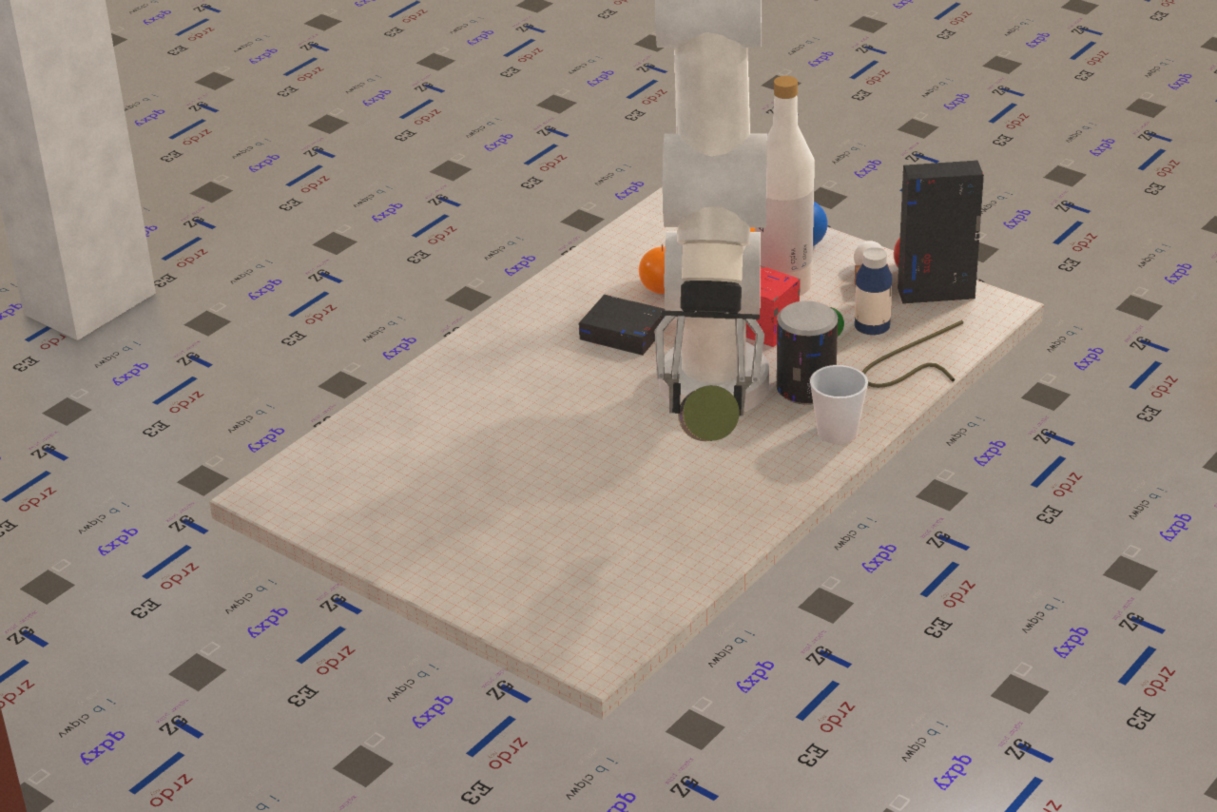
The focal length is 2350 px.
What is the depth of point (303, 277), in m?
4.548
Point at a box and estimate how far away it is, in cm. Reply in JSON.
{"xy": [939, 231], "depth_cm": 302.0}
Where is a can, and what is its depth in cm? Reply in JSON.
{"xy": [803, 347], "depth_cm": 285.1}
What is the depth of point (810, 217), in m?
3.051
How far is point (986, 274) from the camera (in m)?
4.476
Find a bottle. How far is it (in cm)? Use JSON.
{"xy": [708, 414], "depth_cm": 251.3}
